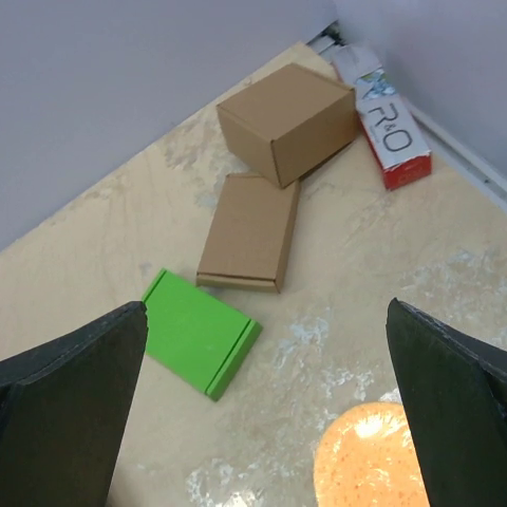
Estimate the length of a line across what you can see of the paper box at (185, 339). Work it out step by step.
Physical size ≈ 8.0 cm
Edge pixels: (168, 368), (212, 297)
Size in the image = √((212 - 168)² + (368 - 297)²) = 84 px
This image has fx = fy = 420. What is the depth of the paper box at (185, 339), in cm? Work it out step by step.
Depth = focal length × physical size / size in the image = 420 × 8.0 / 84 = 40.0 cm
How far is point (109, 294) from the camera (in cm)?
49.4
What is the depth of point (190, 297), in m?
0.425
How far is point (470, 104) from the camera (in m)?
0.414
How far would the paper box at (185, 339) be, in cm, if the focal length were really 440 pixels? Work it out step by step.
Depth = focal length × physical size / size in the image = 440 × 8.0 / 84 = 41.9 cm
